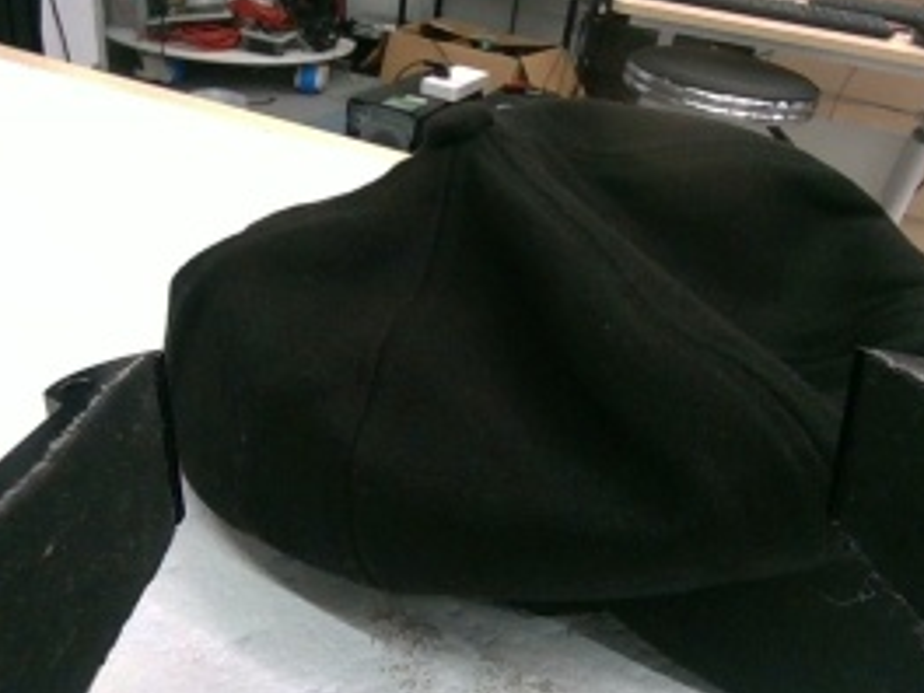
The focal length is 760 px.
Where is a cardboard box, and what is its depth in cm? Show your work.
Pixel: (523, 64)
Opposite edges: (385, 48), (573, 63)
Size in pixels = √((573 - 385)² + (63 - 48)²) = 189 px
Physical size ≈ 66.7 cm
Depth = focal length · physical size / size in pixels = 760 · 66.7 / 189 = 268.2 cm
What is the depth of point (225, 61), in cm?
264.7
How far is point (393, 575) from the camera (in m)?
0.157
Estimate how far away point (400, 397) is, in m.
0.159
